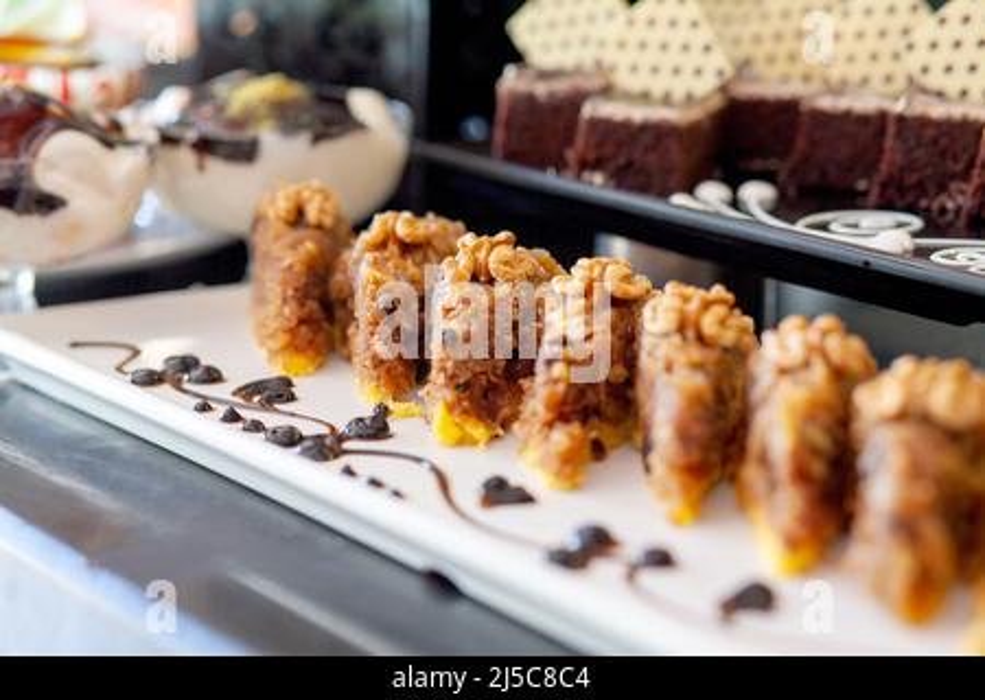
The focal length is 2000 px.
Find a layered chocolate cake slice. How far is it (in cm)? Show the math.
Pixel: (646, 143)
Opposite edges: (572, 149), (716, 141)
Size in the image = sqrt((716 - 572)^2 + (149 - 141)^2) = 144 px
Real size ≈ 5.8 cm
Depth = focal length * real size / size in the image = 2000 * 5.8 / 144 = 80.6 cm
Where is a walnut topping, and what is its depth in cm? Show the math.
Pixel: (817, 348)
Opposite edges: (762, 337), (874, 359)
Size in the image = sqrt((874 - 762)^2 + (359 - 337)^2) = 114 px
Real size ≈ 3.0 cm
Depth = focal length * real size / size in the image = 2000 * 3.0 / 114 = 52.6 cm
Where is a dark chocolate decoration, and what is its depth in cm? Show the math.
Pixel: (749, 600)
Opposite edges: (719, 609), (773, 593)
Size in the image = sqrt((773 - 719)^2 + (609 - 593)^2) = 56 px
Real size ≈ 1.4 cm
Depth = focal length * real size / size in the image = 2000 * 1.4 / 56 = 50.0 cm
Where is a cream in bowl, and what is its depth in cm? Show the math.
Pixel: (274, 147)
Opposite edges: (158, 149), (408, 141)
Size in the image = sqrt((408 - 158)^2 + (149 - 141)^2) = 250 px
Real size ≈ 10.1 cm
Depth = focal length * real size / size in the image = 2000 * 10.1 / 250 = 80.8 cm
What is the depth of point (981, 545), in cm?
49.4
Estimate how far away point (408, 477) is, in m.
0.57
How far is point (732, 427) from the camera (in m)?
0.55
